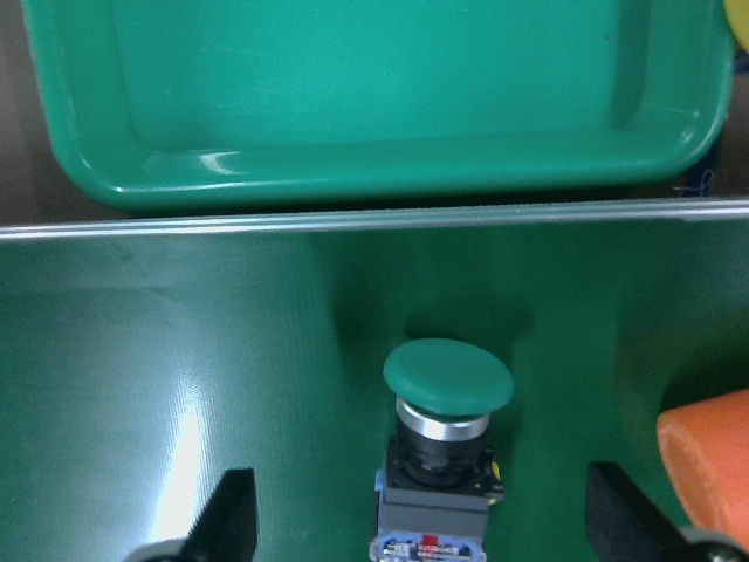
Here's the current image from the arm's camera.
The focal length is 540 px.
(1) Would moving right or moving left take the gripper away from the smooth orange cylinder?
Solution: Left.
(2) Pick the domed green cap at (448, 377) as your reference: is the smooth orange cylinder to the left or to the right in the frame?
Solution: Right.
